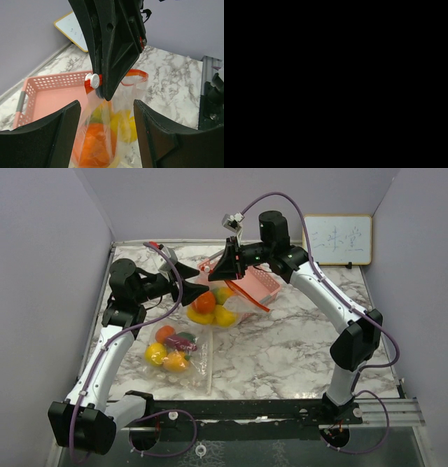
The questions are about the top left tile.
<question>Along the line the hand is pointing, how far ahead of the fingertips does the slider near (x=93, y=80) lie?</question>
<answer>0.5 inches.</answer>
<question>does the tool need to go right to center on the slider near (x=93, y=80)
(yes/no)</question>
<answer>No.</answer>
